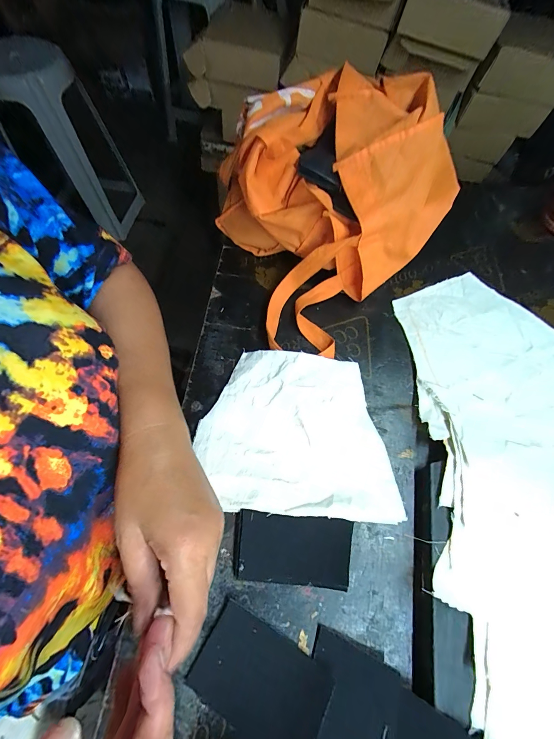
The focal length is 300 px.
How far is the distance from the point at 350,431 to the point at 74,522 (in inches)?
10.08

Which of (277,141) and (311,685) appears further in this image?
(277,141)

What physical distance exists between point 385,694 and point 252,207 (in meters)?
0.487

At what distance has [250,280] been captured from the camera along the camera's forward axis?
0.418 m

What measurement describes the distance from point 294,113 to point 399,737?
0.623 m

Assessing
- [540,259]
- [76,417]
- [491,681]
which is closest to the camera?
[76,417]

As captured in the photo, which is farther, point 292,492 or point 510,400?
point 510,400

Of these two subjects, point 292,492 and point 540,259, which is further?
point 540,259

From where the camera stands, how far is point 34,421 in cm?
17.9

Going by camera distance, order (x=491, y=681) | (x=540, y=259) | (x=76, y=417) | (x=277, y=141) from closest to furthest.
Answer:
(x=76, y=417) → (x=491, y=681) → (x=277, y=141) → (x=540, y=259)

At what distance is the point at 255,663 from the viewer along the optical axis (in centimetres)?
25.5

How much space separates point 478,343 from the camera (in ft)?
1.283

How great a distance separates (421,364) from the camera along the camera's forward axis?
0.377 meters

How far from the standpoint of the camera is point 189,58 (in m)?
0.823

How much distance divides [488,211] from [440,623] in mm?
607

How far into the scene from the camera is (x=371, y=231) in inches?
13.30

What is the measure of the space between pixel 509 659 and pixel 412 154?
474mm

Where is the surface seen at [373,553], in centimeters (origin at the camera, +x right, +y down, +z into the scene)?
(9.5, 18.0, 29.5)

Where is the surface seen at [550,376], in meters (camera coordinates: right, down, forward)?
(0.341, 0.008, 0.376)

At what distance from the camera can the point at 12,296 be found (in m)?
0.168

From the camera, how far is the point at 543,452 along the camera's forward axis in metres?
0.329

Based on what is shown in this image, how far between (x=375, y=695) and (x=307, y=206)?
0.469 m

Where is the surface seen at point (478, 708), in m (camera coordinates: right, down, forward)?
(0.156, 0.262, 0.233)
